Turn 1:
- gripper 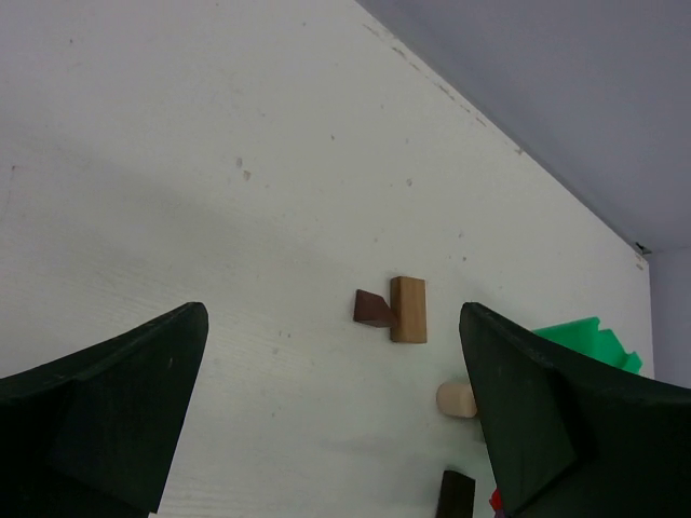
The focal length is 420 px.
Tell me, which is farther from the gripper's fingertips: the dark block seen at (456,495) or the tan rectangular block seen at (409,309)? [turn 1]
the dark block
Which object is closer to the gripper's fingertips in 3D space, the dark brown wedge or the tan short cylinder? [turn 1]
the dark brown wedge
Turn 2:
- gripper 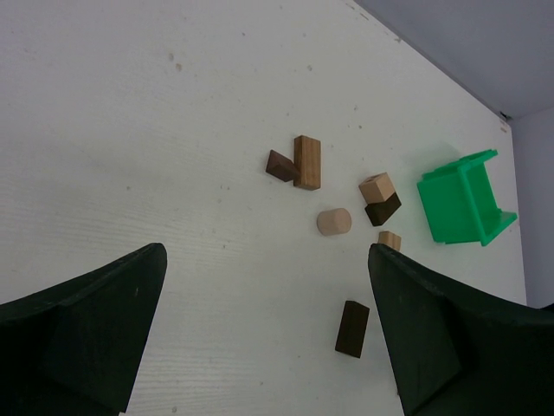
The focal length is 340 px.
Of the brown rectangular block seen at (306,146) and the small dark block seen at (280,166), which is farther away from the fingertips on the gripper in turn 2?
the brown rectangular block
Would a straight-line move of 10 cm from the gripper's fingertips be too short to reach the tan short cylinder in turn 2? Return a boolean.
true
